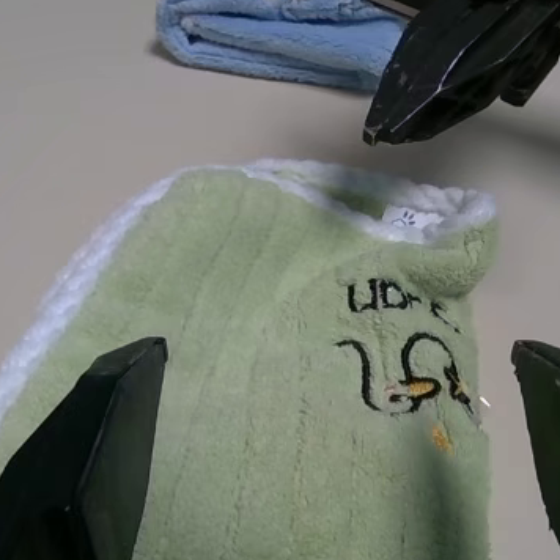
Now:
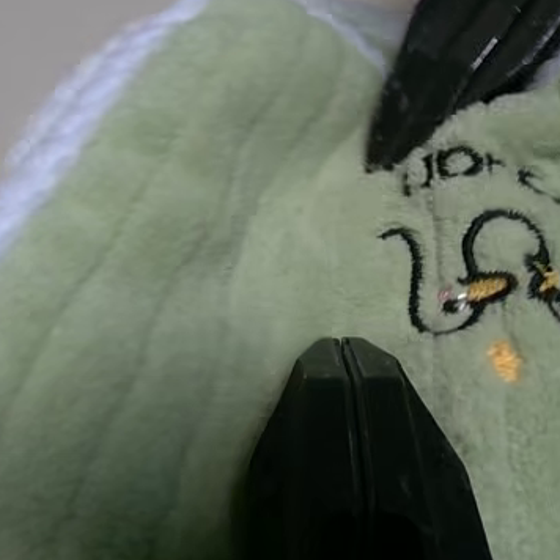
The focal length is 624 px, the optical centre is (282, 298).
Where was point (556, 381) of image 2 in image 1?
[468, 463]
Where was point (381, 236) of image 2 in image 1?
[336, 344]
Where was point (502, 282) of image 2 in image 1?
[431, 385]
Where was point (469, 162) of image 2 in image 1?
[400, 297]
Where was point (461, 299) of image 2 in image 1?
[403, 395]
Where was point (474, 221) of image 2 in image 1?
[408, 339]
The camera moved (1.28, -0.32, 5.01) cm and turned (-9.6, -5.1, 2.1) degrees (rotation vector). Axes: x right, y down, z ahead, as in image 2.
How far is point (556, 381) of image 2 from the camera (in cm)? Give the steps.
Same point in image 1: (468, 463)
Lens distortion: small
With the camera's turn undone = (468, 463) rotated by (9.6, 5.1, -2.1) degrees = (528, 350)
Parallax in y = 350 - 381 = -31 px
Pixels from centre = 350 - 298 = 52 px
Depth = (focal length · move down - pixels from centre · move ahead) / parallax = (624 · (-0.32) - 52 · 5.01) / (-31) = (-199.68 - 260.52) / (-31) = -460.2 / (-31) = 14.8 cm
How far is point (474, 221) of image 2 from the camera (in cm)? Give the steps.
Same point in image 1: (408, 339)
Lens distortion: small
With the camera's turn undone = (408, 339) rotated by (9.6, 5.1, -2.1) degrees = (467, 228)
Parallax in x = 467 - 474 = -7 px, too small to triangulate
Depth by eye ≈ 16.7 cm
